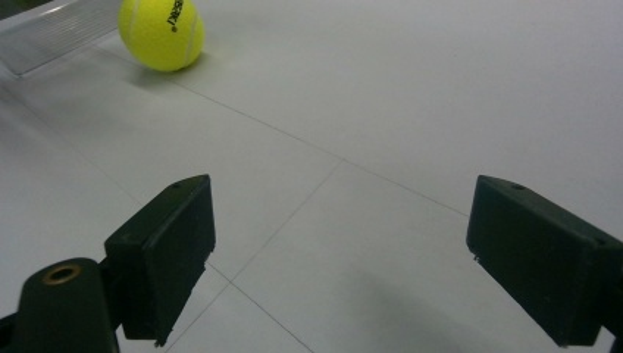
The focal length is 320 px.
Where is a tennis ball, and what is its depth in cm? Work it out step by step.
Position in the image: (160, 24)
Edges: (121, 36), (203, 36)
Size in the image = 203 - 121 = 82 px
Physical size: about 6.3 cm
Depth = focal length * physical size / size in the image = 320 * 6.3 / 82 = 24.6 cm
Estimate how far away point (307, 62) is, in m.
0.270
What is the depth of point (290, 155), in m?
0.200
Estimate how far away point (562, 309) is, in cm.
6.8
